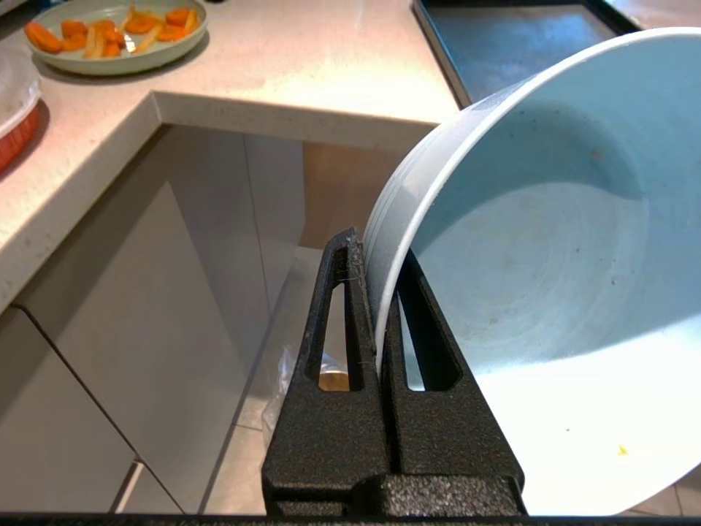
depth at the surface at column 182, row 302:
0.662 metres
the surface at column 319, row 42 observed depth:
0.565 metres
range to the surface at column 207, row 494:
0.966 metres
